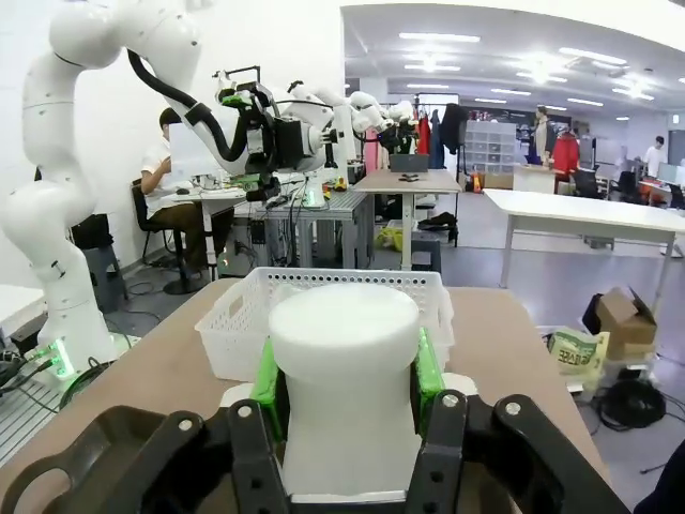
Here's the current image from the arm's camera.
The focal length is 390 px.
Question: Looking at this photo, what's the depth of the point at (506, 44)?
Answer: 13.2 feet

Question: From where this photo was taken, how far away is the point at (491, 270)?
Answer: 10.7 feet

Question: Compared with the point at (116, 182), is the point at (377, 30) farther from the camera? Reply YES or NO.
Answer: YES

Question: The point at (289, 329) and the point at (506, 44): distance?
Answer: 17.2 feet

